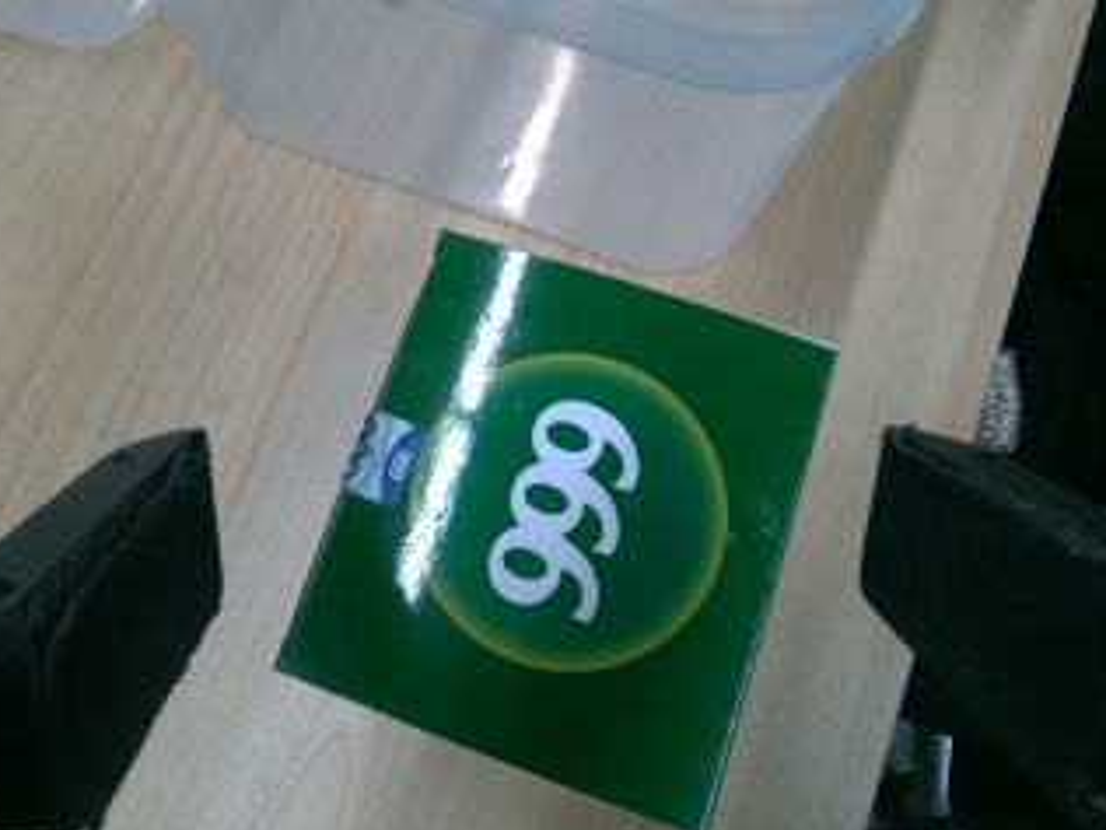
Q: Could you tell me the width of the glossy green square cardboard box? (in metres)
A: approx. 0.074 m
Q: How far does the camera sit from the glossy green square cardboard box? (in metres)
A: approx. 0.127 m
